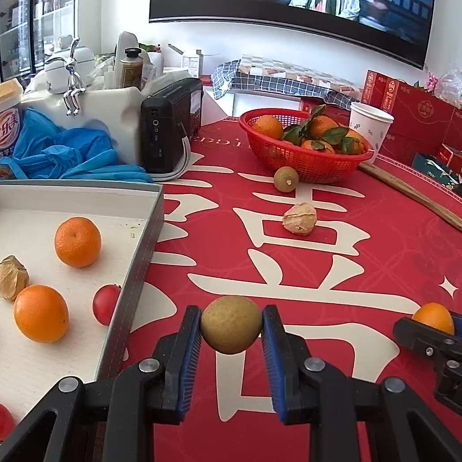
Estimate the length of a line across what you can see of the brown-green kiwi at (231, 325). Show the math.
Real size ≈ 2.5 cm
Endpoints: (231, 295), (231, 354)
Size in the image = 354 - 295 = 59 px
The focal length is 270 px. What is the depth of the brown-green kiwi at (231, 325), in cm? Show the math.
Depth = focal length · real size / size in the image = 270 · 2.5 / 59 = 11.4 cm
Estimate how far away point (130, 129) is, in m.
0.244
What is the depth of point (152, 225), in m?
0.181
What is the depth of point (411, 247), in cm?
23.2
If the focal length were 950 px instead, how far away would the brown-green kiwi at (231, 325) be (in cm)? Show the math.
Depth = focal length · real size / size in the image = 950 · 2.5 / 59 = 40.3 cm
